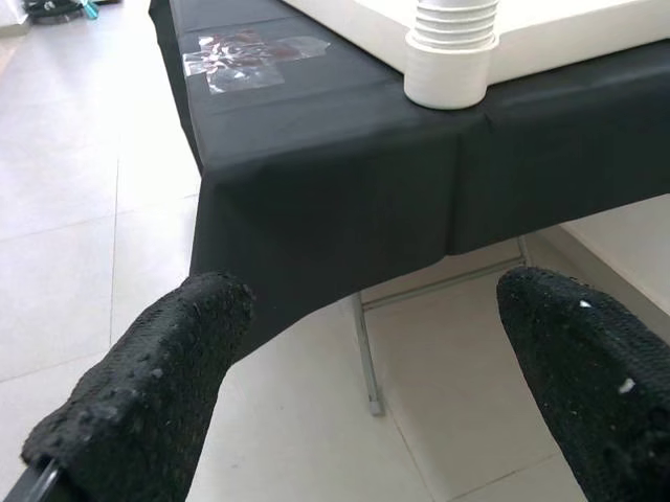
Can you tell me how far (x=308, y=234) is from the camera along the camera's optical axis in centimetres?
26.8

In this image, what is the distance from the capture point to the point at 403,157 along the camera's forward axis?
256mm

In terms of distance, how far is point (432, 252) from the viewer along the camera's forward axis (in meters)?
0.316

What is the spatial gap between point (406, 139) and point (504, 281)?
0.554 feet

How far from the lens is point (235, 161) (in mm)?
234

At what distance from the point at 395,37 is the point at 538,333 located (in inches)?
11.42

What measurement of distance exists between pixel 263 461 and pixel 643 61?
0.827 meters

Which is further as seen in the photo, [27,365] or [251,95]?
[27,365]

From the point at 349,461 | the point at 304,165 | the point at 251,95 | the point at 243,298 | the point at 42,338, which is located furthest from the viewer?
the point at 42,338

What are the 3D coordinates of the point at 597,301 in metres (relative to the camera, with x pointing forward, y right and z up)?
(0.075, 0.045, -0.009)

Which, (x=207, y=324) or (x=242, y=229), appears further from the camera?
(x=242, y=229)

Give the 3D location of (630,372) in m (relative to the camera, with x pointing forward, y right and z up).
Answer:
(0.061, 0.041, -0.018)

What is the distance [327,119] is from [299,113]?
0.069 ft

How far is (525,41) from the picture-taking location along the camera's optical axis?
281 mm

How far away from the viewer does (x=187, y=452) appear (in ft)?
0.231

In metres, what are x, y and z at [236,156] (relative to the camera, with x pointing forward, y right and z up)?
(0.236, -0.059, 0.051)

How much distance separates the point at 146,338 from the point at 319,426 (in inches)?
34.01

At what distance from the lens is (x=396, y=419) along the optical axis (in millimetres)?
867

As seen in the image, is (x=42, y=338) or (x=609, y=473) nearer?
(x=609, y=473)

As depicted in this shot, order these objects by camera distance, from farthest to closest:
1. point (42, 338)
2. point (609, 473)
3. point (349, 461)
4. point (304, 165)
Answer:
point (42, 338)
point (349, 461)
point (304, 165)
point (609, 473)

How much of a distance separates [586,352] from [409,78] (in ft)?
0.802

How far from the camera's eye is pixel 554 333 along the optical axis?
0.078m

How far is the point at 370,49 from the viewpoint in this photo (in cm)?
34.9
